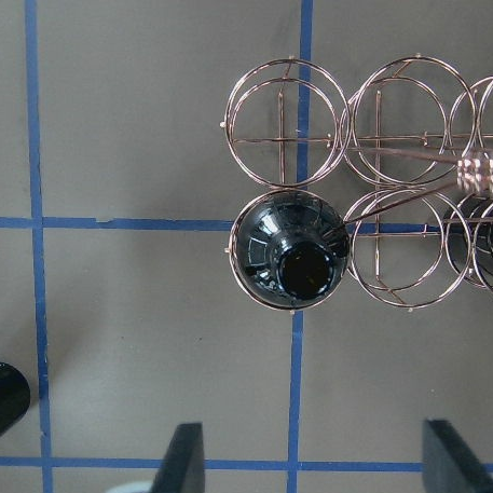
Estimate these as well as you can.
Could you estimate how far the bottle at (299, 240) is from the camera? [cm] 21 centimeters
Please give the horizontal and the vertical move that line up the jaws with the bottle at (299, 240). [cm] Left: 0 centimeters; up: 6 centimeters
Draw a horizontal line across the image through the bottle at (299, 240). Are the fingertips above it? No
